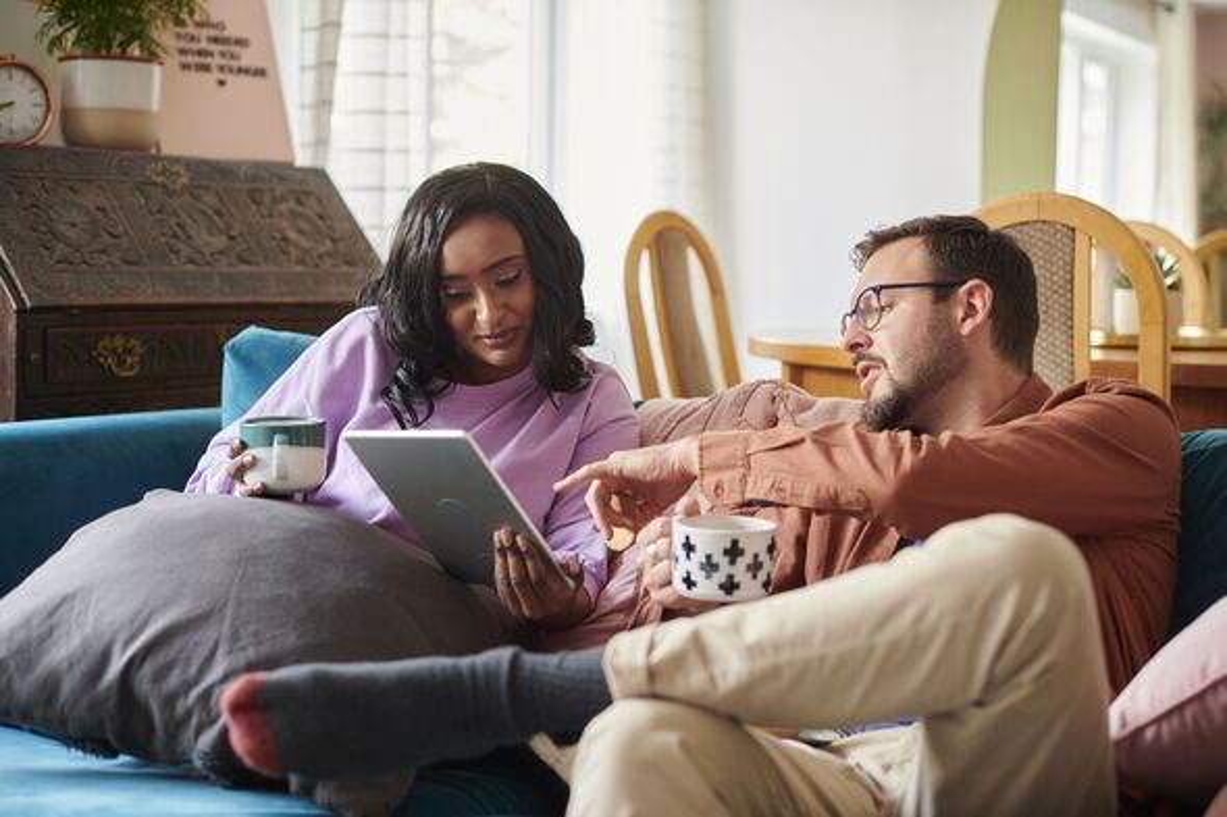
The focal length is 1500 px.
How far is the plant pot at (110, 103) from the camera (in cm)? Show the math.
Edge pixels: (60, 103), (160, 103)
Actual size ≈ 19.5 cm
Size in pixels = 160 − 60 = 100 px
Depth = focal length × actual size / size in pixels = 1500 × 19.5 / 100 = 292.5 cm
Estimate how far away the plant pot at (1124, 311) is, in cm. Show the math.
Edge pixels: (1125, 288), (1125, 334)
Actual size ≈ 11.1 cm
Size in pixels = 334 − 288 = 46 px
Depth = focal length × actual size / size in pixels = 1500 × 11.1 / 46 = 362.0 cm
